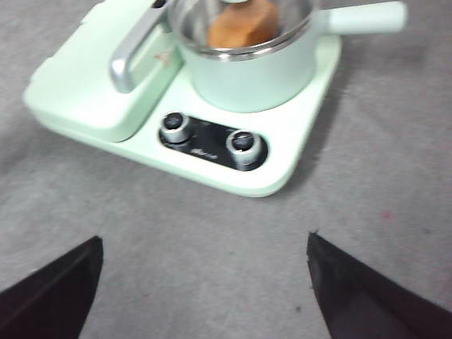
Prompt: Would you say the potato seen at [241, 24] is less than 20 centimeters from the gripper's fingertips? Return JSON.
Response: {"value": false}

